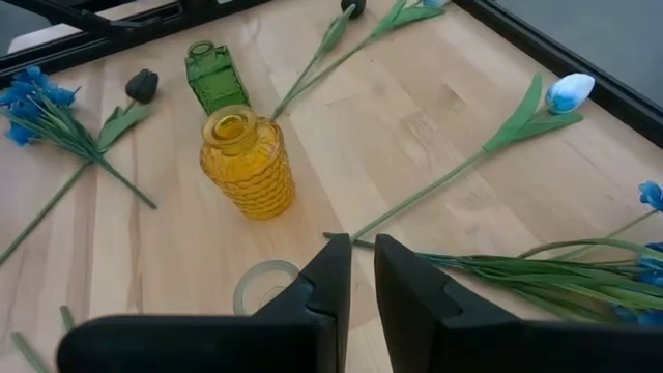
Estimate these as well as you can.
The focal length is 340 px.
After mirroring the image top-to-bottom, on which side of the gripper, left or right, would the thin stem at [418, 196] sit?
Answer: right
A caption banner slides in from one edge of the photo. From which edge, bottom or top, must it come to cover the leaf at [502, 138] before the thin stem at [418, 196]?
Answer: top
